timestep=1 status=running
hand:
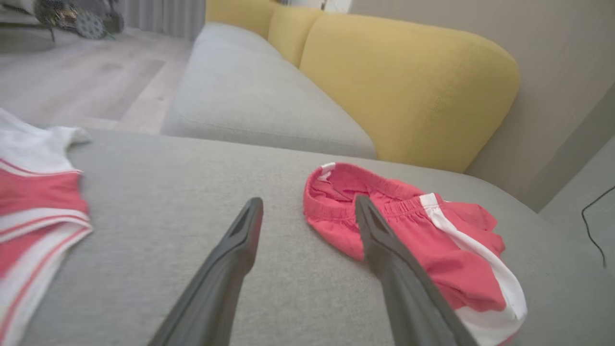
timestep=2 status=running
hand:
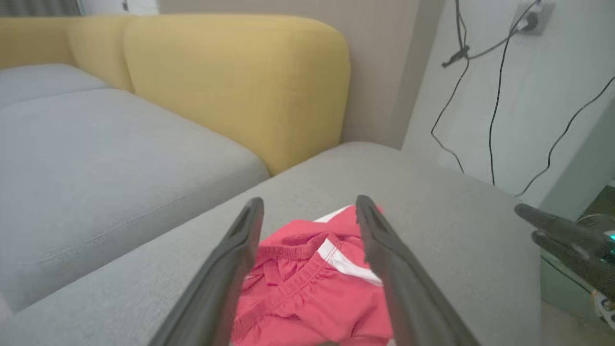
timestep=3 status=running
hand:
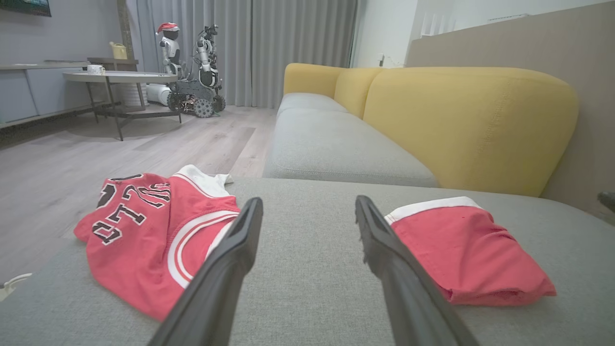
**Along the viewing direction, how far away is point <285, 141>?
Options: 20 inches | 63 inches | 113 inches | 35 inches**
35 inches

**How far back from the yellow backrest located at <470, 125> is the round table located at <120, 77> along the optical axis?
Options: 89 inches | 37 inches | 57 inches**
37 inches

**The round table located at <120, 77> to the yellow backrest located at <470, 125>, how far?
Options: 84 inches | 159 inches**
84 inches

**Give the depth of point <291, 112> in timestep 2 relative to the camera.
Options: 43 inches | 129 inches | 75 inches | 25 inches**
25 inches

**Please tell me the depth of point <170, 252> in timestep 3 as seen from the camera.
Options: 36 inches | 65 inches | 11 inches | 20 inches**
11 inches

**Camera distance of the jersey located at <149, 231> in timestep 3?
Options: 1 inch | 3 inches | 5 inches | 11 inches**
11 inches

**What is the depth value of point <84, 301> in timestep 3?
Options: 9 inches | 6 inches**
9 inches

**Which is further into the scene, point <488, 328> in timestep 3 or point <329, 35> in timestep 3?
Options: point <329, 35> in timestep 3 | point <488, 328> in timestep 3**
point <329, 35> in timestep 3

